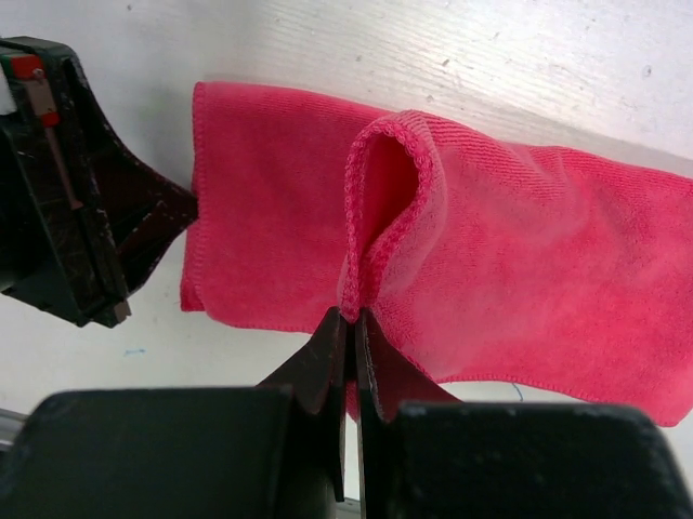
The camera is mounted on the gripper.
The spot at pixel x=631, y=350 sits 24.0 centimeters from the camera.
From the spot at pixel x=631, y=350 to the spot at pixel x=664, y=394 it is 4.3 centimeters.
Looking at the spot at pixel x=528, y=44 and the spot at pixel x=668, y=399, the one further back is the spot at pixel x=668, y=399.
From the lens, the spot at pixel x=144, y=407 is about 3.3 centimeters away.
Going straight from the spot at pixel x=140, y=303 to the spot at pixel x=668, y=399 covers 33.6 centimeters.
